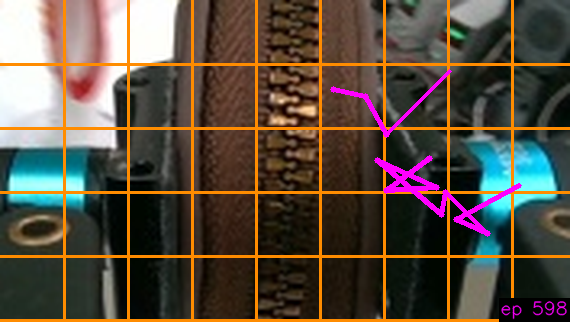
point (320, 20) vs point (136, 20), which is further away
point (136, 20)

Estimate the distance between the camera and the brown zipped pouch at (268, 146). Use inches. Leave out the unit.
3.7

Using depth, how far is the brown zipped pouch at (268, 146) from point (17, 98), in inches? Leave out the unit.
10.7

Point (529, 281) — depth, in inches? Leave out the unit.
3.0

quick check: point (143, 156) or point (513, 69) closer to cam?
point (143, 156)

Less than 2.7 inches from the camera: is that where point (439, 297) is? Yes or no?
No

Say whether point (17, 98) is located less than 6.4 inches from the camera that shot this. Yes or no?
No

